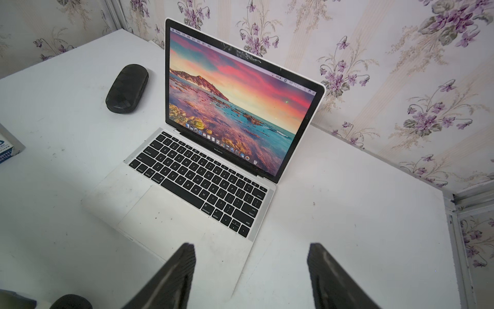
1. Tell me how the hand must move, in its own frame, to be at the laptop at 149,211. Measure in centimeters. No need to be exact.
left: 18 cm; down: 14 cm; forward: 18 cm
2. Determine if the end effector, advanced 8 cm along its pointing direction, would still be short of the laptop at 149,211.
yes
